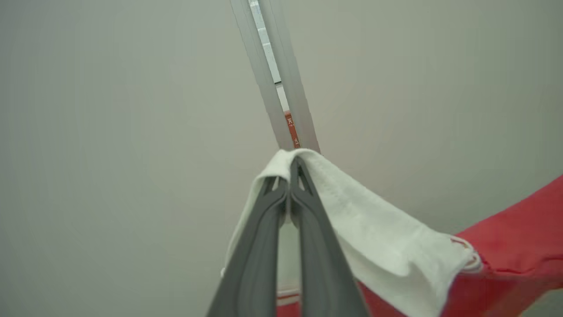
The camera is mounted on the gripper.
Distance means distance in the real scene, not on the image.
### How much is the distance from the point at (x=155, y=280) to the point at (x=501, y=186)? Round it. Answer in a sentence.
That's roughly 90 centimeters.

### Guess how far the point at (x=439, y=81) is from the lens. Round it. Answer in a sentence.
The depth is 48 centimeters.

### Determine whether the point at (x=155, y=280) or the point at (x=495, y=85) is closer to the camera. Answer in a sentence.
The point at (x=155, y=280) is nearer.

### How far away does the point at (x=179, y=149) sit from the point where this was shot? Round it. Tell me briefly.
40 centimeters.

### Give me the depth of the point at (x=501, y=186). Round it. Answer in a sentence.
The depth is 57 centimeters.

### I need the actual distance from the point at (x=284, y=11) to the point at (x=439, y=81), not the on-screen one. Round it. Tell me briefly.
approx 38 centimeters

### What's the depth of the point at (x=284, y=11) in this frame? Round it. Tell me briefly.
Somewhere near 39 centimeters.

